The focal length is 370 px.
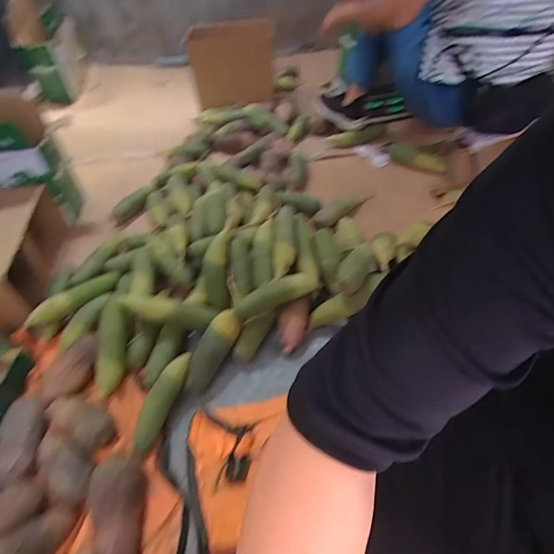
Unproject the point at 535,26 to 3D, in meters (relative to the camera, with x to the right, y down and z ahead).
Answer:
(0.626, -0.608, 0.897)

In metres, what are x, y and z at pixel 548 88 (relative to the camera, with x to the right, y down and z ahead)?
(0.724, -0.502, 0.986)

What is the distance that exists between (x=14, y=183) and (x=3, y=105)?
0.227m

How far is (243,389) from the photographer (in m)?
0.779

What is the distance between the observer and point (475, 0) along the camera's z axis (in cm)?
87.6

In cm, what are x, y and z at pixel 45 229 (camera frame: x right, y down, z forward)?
(-66.7, -13.7, 106.7)

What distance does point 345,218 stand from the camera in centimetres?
107.9

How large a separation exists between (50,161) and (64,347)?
21.20 inches

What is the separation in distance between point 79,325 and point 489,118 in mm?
1171

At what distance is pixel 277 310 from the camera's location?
82.2 centimetres

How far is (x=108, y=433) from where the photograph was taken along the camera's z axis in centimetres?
69.6

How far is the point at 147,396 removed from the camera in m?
0.725

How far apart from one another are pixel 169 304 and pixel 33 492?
0.399m

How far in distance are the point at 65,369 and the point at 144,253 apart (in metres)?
0.324

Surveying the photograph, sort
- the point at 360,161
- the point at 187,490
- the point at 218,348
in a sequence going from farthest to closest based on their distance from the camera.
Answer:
1. the point at 360,161
2. the point at 218,348
3. the point at 187,490

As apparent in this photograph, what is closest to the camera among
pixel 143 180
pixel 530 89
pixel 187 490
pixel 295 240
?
pixel 187 490

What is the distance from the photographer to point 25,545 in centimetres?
56.4

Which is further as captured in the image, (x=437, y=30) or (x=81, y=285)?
(x=437, y=30)

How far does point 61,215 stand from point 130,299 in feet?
1.685

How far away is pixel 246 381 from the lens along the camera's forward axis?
79.2 cm

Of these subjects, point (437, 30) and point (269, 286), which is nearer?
point (269, 286)

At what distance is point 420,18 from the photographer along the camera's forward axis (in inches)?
38.88

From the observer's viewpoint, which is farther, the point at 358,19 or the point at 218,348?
the point at 358,19
